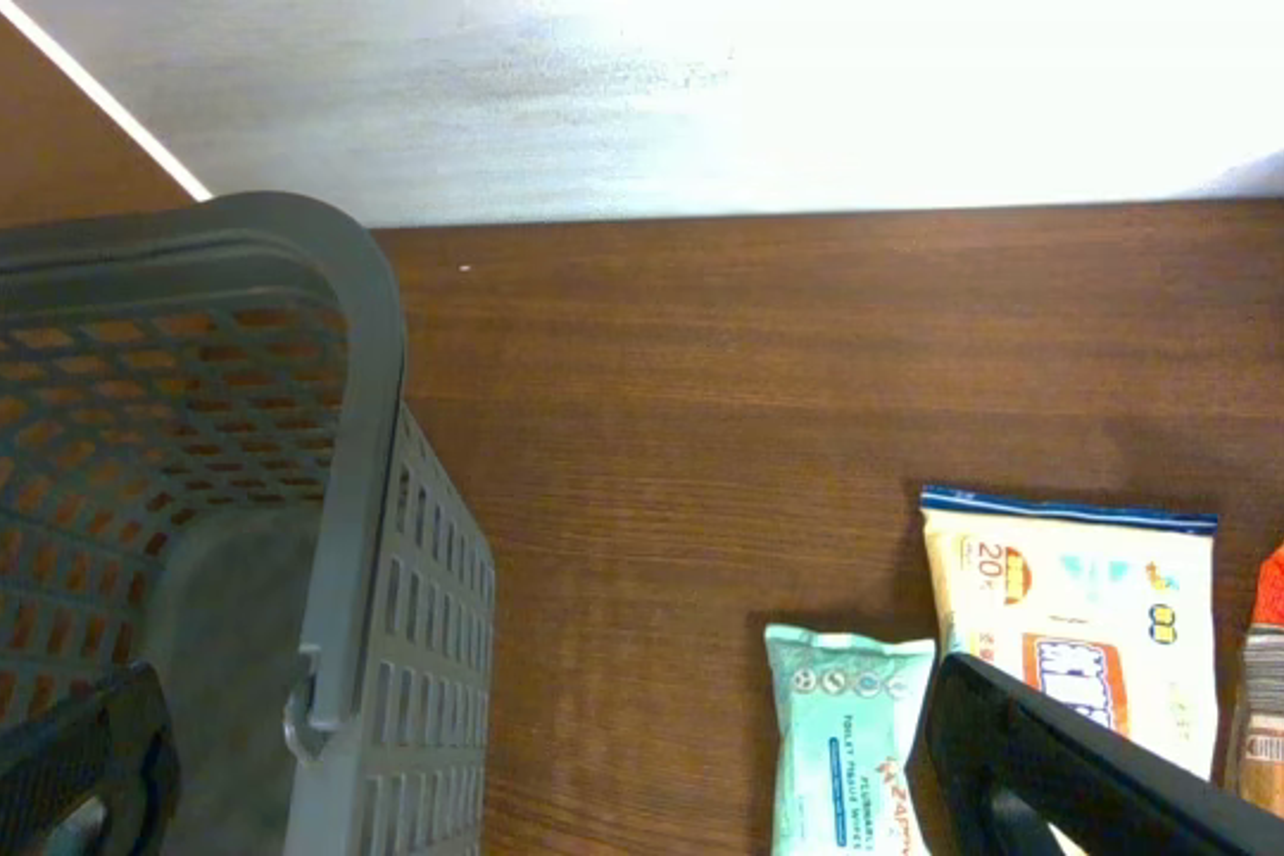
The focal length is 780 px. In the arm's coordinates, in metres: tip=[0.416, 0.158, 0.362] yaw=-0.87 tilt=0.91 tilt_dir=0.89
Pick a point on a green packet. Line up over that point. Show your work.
Green packet: at (850, 678)
Where the gripper would land: (708, 767)
Offset right in the picture ≈ 0.077 m
Offset up in the picture ≈ 0.041 m
Picture right, in the arm's axes = (cos(yaw), sin(yaw)) = (cos(-0.87), sin(-0.87)) = (0.645, -0.764)
Picture up, in the arm's axes = (-sin(yaw), cos(yaw)) = (0.764, 0.645)
Move = offset right × picture right + offset up × picture up = 0.077 × (0.645, -0.764) + 0.041 × (0.764, 0.645) = (0.081, -0.032) m
Goal = tip + move = (0.416, 0.158) + (0.081, -0.032) = (0.497, 0.126) m
Length of the move = √(0.081² + (-0.032)²) = 0.087 m
Lined up before moving (within 0.02 m)? 0.087 ≥ 0.02, so no
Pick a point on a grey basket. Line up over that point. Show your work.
Grey basket: at (115, 467)
Where the gripper would land: (708, 767)
Offset right in the picture ≈ -0.321 m
Offset up in the picture ≈ 0.157 m
Picture right, in the arm's axes = (cos(yaw), sin(yaw)) = (cos(-0.87), sin(-0.87)) = (0.645, -0.764)
Picture up, in the arm's axes = (-sin(yaw), cos(yaw)) = (0.764, 0.645)
Move = offset right × picture right + offset up × picture up = -0.321 × (0.645, -0.764) + 0.157 × (0.764, 0.645) = (-0.087, 0.347) m
Goal = tip + move = (0.416, 0.158) + (-0.087, 0.347) = (0.329, 0.505) m
Length of the move = √((-0.087)² + 0.347²) = 0.358 m
Lined up before moving (within 0.02 m)? 0.358 ≥ 0.02, so no
